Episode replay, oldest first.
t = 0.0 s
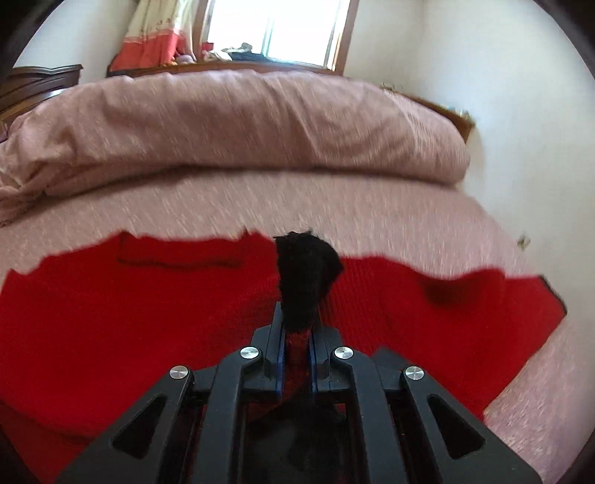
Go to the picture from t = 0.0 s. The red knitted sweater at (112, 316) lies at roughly 4.9 inches from the camera.
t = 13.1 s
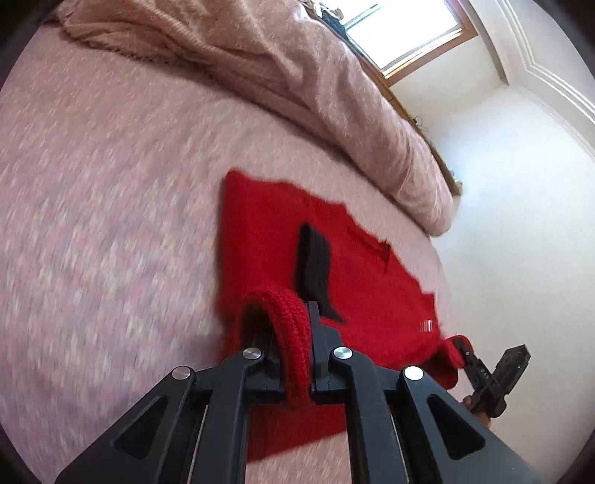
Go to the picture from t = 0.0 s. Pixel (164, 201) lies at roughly 9.7 inches from the camera.
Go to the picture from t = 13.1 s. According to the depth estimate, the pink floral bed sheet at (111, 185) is 4.7 inches from the camera.
